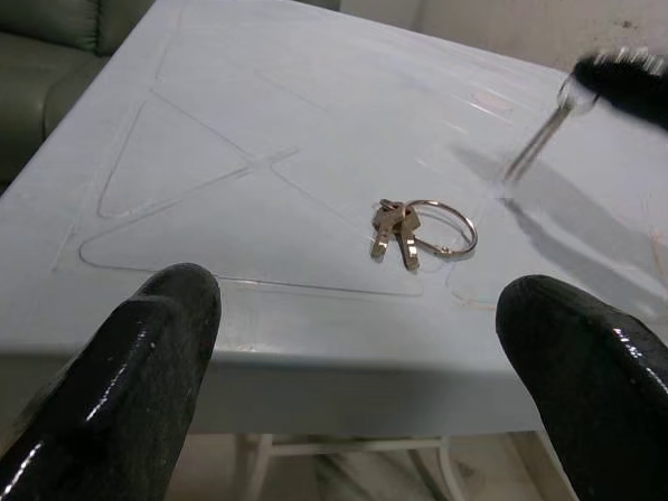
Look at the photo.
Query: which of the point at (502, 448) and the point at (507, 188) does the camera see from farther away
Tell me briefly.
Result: The point at (502, 448) is deeper.
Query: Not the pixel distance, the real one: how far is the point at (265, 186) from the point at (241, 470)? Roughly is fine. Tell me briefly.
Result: Looks like 72 centimetres.
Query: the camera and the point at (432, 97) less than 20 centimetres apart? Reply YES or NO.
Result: NO.
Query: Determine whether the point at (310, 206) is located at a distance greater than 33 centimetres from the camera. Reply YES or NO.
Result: NO.
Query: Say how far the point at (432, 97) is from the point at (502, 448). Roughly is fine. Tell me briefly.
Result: About 88 centimetres.
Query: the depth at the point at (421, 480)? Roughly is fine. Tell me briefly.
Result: The point at (421, 480) sits about 92 centimetres away.
